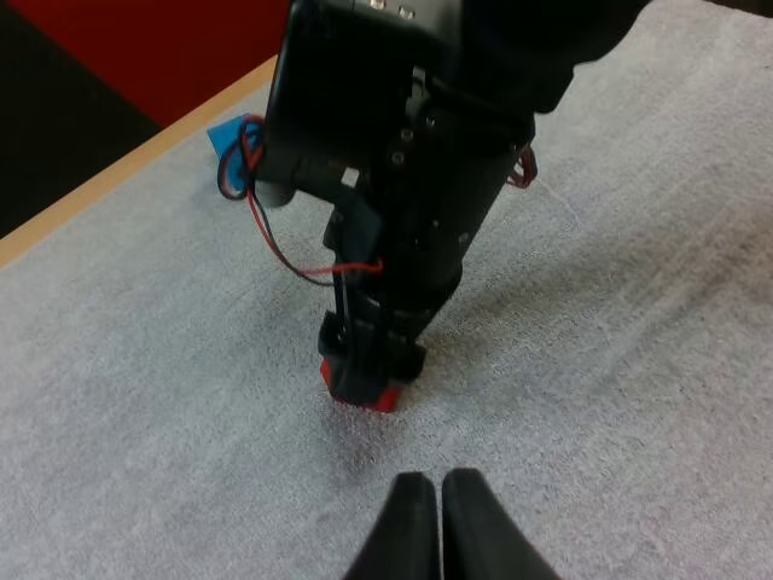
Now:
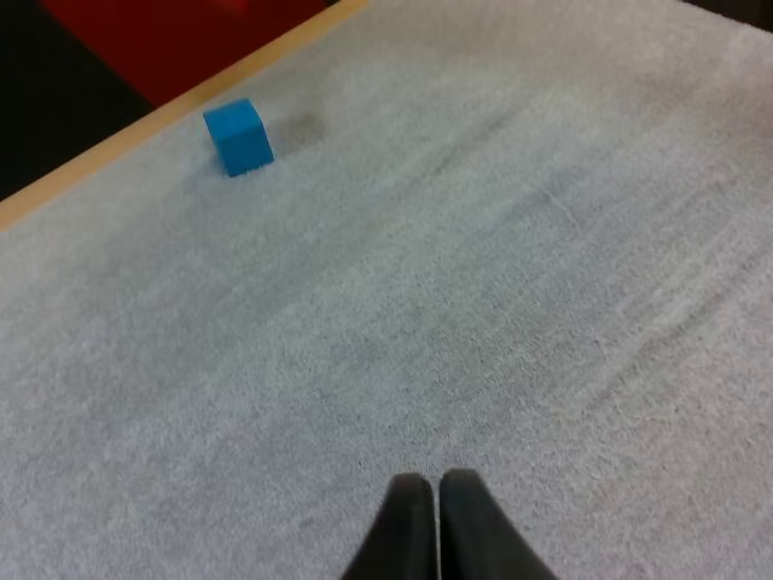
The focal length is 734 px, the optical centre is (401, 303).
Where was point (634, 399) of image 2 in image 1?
[639, 381]
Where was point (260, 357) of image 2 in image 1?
[272, 361]
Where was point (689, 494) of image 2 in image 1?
[696, 471]
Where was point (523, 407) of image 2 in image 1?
[530, 395]
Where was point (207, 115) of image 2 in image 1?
[211, 131]
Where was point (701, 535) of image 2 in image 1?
[710, 511]
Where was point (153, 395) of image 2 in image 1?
[171, 403]
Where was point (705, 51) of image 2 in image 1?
[697, 37]
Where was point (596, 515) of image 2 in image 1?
[605, 496]
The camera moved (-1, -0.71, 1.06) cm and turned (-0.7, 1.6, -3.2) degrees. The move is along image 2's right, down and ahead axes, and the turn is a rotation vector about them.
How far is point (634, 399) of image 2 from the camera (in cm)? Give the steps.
Same point in image 1: (639, 381)
Lens distortion: small
Without the rotation = (639, 381) rotated by (0.7, -1.6, 3.2) degrees = (612, 384)
Disparity in x = 612 − 634 = -22 px
Pixels from centre = 612 − 401 = 211 px
Depth = (focal length × move right − pixels from centre × move ahead) / disparity = (734 × (-1) − 211 × 1.06) / (-22) = (-734 − 223.66) / (-22) = -957.66 / (-22) = 43.5 cm
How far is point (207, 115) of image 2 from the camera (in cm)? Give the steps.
Same point in image 1: (211, 131)
Lens distortion: small
Without the rotation = (211, 131) rotated by (0.7, -1.6, 3.2) degrees = (199, 109)
Disparity in x = 199 − 207 = -8 px, too small to triangulate
Depth by eye ≈ 58.1 cm
